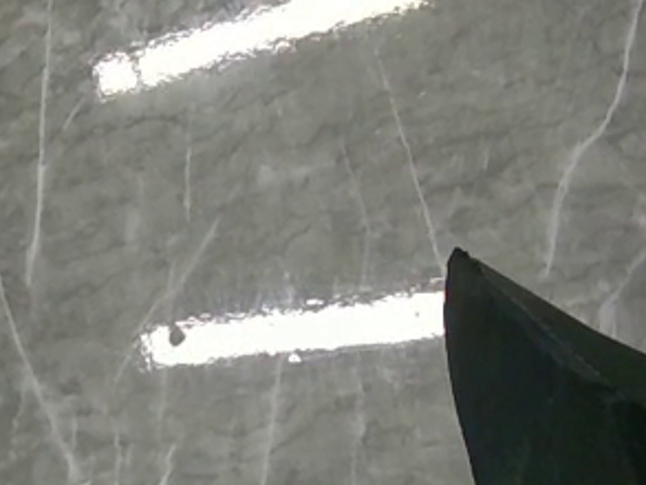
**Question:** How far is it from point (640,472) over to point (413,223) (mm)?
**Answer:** Roughly 237 mm.

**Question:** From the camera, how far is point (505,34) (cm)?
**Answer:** I'd say 29.1 cm.

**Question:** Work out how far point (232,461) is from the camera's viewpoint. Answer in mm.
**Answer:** Approximately 366 mm.

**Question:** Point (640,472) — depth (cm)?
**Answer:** It's roughly 8.1 cm from the lens.

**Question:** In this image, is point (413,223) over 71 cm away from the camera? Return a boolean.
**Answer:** False

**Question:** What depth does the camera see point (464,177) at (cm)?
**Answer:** 30.6 cm from the camera.

